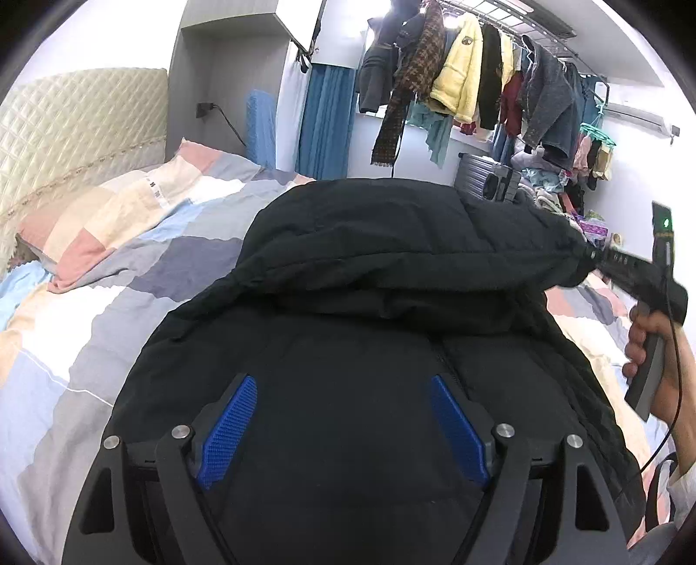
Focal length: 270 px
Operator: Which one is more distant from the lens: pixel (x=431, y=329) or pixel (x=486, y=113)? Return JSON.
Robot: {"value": "pixel (x=486, y=113)"}
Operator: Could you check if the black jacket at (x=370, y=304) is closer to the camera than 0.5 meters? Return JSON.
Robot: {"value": true}
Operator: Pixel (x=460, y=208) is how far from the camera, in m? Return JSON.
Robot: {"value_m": 0.274}
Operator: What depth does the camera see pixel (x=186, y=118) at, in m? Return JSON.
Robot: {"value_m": 0.912}
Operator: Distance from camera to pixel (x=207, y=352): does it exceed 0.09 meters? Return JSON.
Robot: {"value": true}
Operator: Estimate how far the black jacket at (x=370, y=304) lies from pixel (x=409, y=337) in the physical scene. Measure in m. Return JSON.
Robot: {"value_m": 0.058}
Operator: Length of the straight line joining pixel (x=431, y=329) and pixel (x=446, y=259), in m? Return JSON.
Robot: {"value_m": 0.079}
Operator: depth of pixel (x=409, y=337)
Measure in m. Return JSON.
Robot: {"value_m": 0.280}
